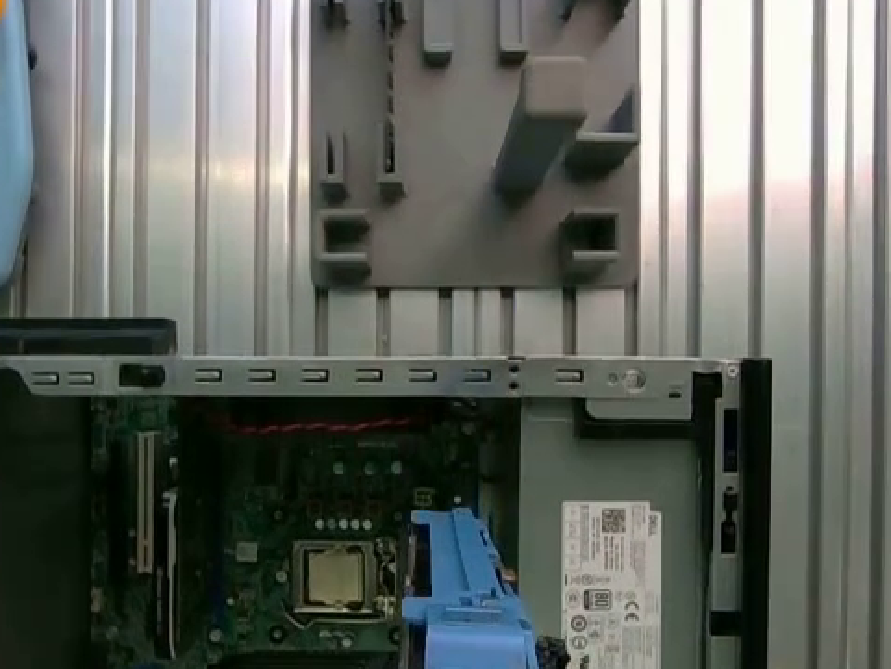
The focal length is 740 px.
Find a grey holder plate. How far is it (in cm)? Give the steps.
Location: (476, 141)
Edges: (312, 117), (636, 117)
Span in pixels = 636 − 312 = 324 px
Physical span ≈ 19.9 cm
Depth = focal length × physical span / span in pixels = 740 × 19.9 / 324 = 45.5 cm
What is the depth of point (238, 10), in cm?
47.1
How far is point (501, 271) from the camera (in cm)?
46.4
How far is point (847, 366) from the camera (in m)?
0.47
